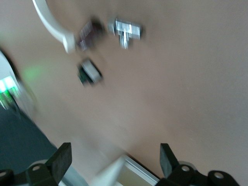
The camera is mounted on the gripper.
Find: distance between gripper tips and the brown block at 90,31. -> roughly 20.8 cm
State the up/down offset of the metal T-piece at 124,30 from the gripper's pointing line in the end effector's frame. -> Offset is 15.8 cm up.
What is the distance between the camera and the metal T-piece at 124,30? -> I'd estimate 24.3 cm.
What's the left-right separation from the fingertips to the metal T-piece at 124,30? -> 1.0 cm to the right or so.
